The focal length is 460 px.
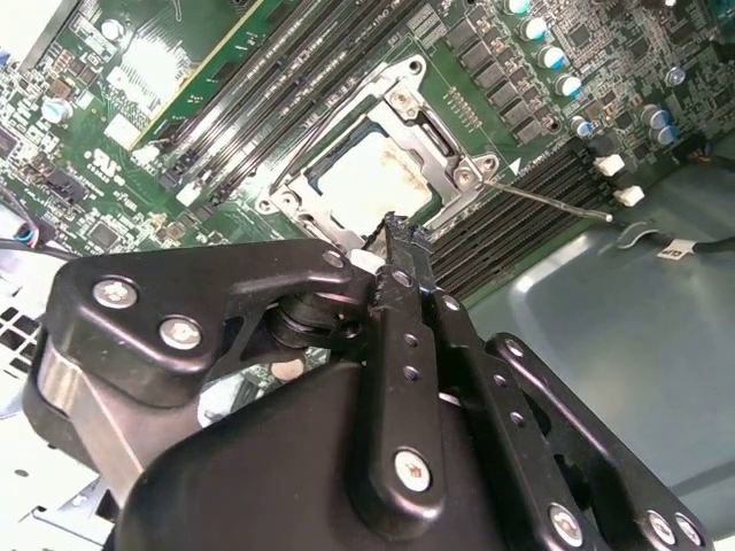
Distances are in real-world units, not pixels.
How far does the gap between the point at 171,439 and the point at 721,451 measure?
0.505 ft

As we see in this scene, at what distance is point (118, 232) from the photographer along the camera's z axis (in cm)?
23.0

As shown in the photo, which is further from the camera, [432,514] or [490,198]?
[490,198]

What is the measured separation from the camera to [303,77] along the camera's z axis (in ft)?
0.62

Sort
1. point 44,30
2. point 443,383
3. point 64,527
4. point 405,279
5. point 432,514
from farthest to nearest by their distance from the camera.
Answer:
1. point 64,527
2. point 44,30
3. point 405,279
4. point 443,383
5. point 432,514

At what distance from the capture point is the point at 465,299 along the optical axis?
9.91 inches

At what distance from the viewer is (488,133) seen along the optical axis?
0.675ft

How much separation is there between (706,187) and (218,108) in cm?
21.6

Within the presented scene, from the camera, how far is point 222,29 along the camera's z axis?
0.601 feet

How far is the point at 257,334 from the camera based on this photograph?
4.12 inches

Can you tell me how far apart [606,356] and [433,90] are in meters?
0.13

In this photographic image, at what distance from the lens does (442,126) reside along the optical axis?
0.651 feet

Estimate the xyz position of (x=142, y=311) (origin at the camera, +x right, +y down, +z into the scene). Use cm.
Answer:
(-3.4, 0.6, 6.9)

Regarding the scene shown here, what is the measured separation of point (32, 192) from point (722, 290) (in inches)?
11.89

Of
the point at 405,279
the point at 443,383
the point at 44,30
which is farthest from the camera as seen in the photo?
the point at 44,30

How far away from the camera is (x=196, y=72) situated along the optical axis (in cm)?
16.1

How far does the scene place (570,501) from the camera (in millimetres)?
70

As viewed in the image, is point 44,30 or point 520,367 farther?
point 44,30

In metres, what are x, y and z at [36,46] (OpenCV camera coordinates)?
(-0.132, -0.091, 0.180)

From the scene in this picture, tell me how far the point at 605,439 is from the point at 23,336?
291 millimetres

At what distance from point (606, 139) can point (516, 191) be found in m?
0.04

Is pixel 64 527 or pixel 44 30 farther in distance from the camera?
pixel 64 527

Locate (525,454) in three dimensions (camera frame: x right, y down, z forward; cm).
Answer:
(2.6, 3.0, 7.4)
